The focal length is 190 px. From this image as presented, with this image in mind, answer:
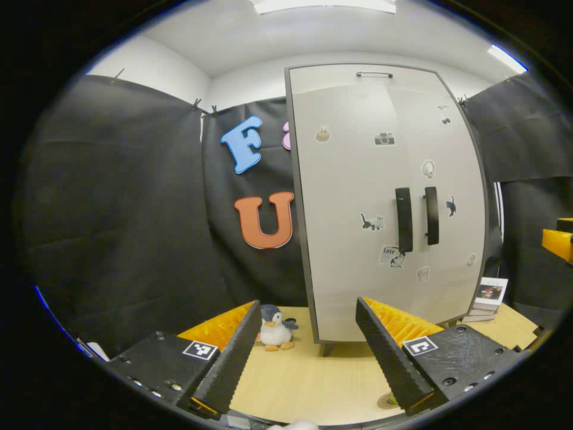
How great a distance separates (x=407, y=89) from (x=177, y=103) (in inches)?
43.64

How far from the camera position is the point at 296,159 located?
445 millimetres

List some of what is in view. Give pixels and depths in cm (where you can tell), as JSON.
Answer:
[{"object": "white cabinet", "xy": [357, 178], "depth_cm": 40.5}, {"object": "small round coaster", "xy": [385, 399]}, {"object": "toy penguin", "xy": [276, 328], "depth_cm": 61.2}]

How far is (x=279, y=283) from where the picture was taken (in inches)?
41.46

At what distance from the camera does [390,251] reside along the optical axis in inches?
15.50

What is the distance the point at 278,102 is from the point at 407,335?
4.132 ft

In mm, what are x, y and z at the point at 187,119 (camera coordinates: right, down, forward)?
(-601, -632, 883)

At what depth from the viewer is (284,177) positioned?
1024 millimetres

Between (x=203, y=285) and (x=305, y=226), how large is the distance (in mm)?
813

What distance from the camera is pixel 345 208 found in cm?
41.5

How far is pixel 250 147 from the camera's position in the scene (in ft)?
3.39

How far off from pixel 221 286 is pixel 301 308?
503mm

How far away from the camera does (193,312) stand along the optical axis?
2.650ft

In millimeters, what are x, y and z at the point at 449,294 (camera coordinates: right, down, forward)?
(461, 266, 354)

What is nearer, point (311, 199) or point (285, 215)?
point (311, 199)

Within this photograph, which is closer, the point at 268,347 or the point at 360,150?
the point at 360,150

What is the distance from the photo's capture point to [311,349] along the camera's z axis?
0.55 m
